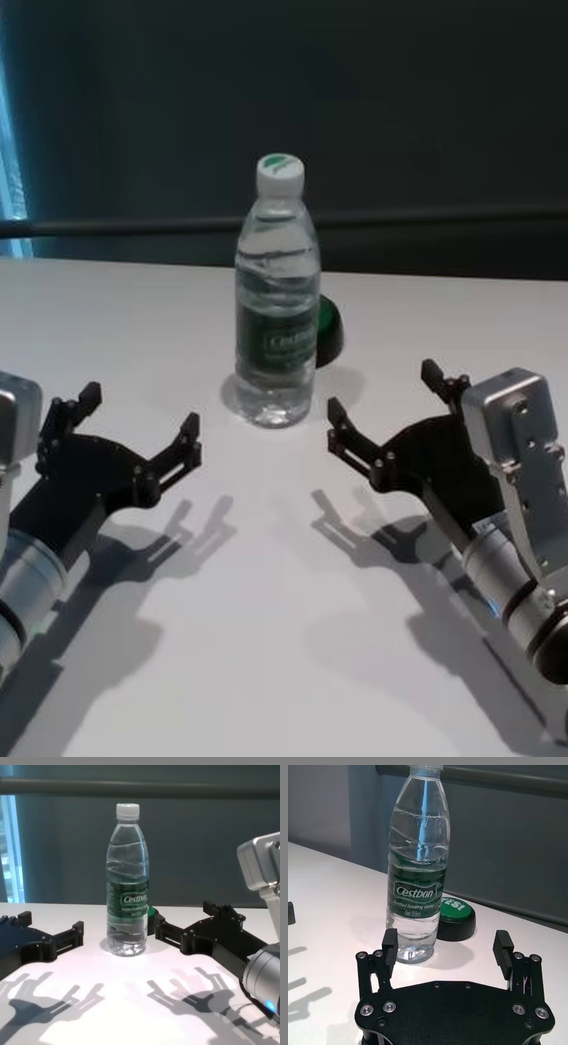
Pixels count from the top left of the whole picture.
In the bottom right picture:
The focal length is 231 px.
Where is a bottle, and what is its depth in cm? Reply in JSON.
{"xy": [418, 865], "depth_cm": 20.7}
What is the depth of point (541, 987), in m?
0.13
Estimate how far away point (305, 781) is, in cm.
56.5
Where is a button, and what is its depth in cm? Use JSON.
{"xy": [455, 917], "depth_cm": 30.9}
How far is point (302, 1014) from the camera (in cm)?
19.9
